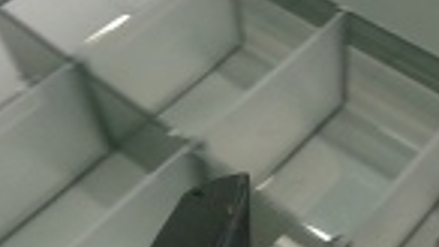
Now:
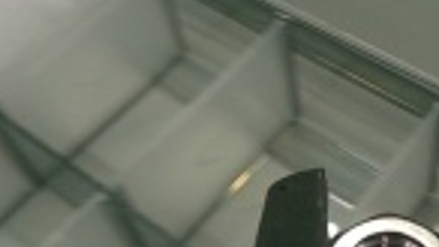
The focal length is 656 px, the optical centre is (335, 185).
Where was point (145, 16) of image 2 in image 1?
[215, 6]
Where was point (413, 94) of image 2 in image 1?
out of view
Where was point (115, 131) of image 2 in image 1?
[180, 107]
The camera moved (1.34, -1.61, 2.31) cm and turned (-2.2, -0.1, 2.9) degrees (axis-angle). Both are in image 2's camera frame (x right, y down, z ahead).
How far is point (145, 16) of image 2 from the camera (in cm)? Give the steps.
Same point in image 1: (215, 6)
Lens distortion: small
With the camera's turn undone = (215, 6) rotated by (2.2, 0.1, -2.9) degrees = (205, -15)
Disparity in x = 205 - 145 = 60 px
Pixels from centre = 205 - 335 = -130 px
Depth = (focal length × move right - pixels from centre × move ahead) / disparity = (656 × 1.34 - (-130) × 2.31) / 60 = (879.04 - (-300.3)) / 60 = 1179.34 / 60 = 19.7 cm
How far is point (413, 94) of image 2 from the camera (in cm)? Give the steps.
Same point in image 1: out of view, so can't triangulate
Estimated depth ≈ 16.2 cm
